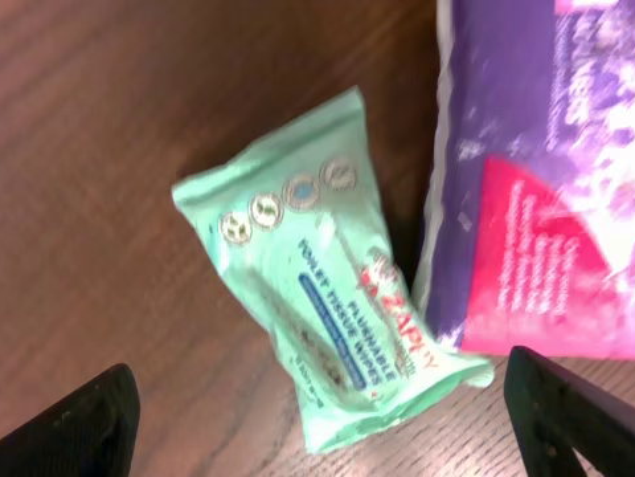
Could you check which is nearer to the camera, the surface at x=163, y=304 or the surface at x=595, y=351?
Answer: the surface at x=595, y=351
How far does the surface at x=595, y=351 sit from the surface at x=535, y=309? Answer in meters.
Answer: 0.03 m
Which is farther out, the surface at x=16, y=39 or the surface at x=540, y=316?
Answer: the surface at x=16, y=39
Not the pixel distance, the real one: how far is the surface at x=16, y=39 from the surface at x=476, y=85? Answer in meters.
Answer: 0.20 m
